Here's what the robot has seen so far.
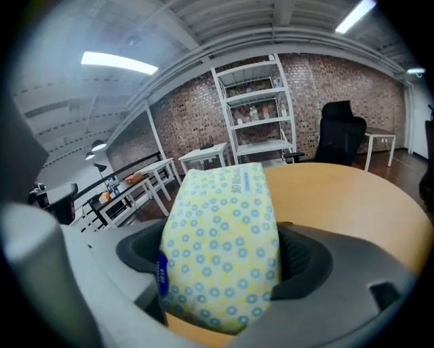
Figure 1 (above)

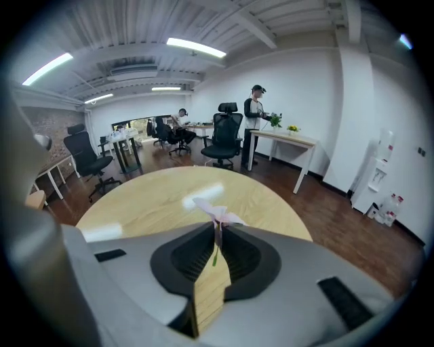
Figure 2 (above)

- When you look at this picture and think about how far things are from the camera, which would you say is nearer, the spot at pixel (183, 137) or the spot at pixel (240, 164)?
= spot at pixel (240, 164)
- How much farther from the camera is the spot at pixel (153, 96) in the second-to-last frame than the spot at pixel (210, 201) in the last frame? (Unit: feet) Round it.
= 6
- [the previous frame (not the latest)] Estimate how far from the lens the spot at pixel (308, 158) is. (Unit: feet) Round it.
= 6
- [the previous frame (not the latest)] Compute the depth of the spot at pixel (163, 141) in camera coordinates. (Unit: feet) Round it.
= 9
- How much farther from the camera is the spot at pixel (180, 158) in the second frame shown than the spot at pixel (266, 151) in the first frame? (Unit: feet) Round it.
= 2
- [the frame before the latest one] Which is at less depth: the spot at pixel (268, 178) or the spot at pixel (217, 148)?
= spot at pixel (268, 178)
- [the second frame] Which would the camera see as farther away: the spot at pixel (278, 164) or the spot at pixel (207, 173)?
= spot at pixel (278, 164)
